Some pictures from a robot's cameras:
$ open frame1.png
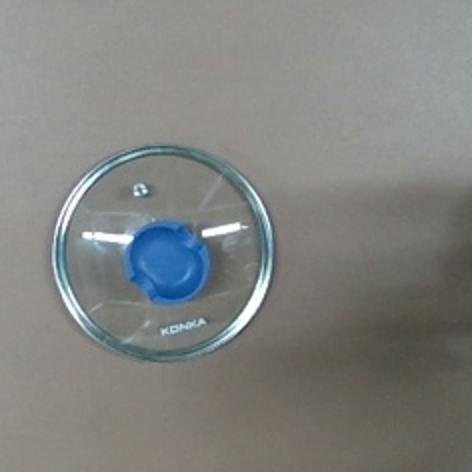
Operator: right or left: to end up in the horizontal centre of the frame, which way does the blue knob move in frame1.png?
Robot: right
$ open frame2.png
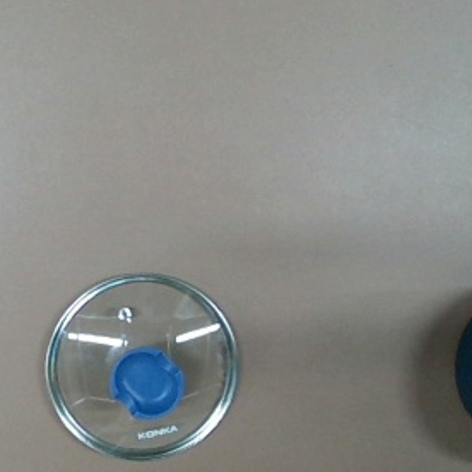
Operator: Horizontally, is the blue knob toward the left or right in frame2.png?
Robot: left
